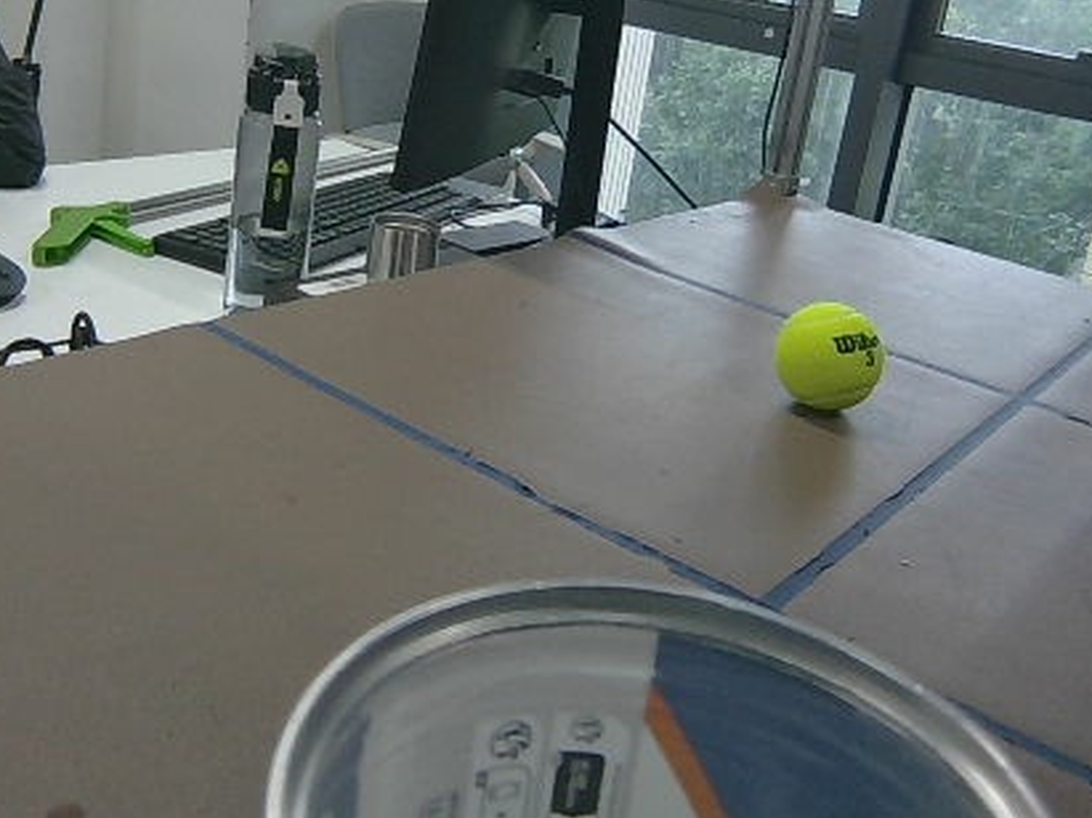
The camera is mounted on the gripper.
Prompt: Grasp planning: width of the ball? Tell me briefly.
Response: It's about 6.6cm across.

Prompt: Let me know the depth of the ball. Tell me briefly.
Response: Approximately 75.8cm.

